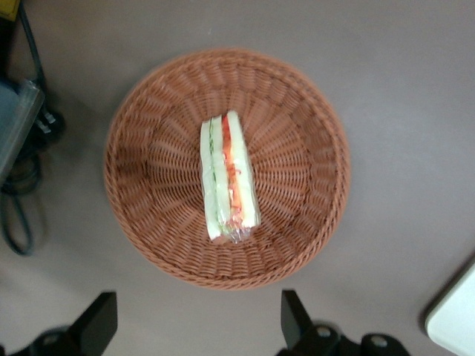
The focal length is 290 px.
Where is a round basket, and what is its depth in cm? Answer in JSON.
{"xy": [297, 97], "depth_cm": 33.3}
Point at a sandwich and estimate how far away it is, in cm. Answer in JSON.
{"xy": [228, 179], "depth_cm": 28.9}
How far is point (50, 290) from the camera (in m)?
0.45
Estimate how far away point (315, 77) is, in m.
0.36
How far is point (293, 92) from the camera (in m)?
0.33
